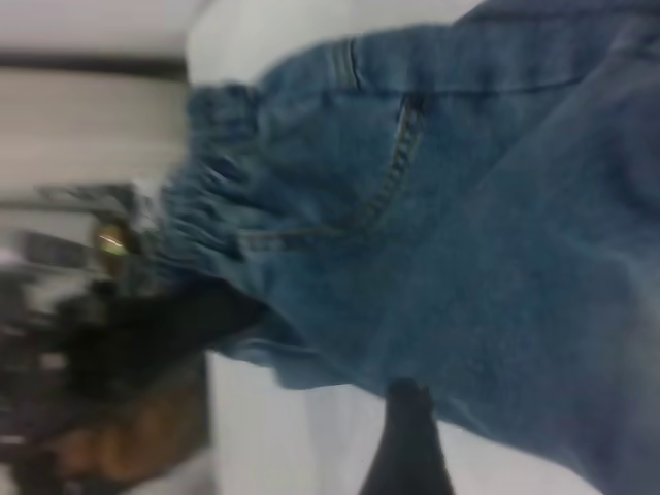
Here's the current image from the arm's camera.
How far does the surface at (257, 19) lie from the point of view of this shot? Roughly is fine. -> roughly 561 mm
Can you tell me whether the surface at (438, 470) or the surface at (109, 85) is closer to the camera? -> the surface at (438, 470)
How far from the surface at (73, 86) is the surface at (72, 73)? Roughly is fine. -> roughly 25 mm
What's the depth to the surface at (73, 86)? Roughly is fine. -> roughly 761 mm
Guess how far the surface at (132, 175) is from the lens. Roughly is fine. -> roughly 785 mm
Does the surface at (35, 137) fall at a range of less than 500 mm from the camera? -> no
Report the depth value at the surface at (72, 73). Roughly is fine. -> roughly 776 mm
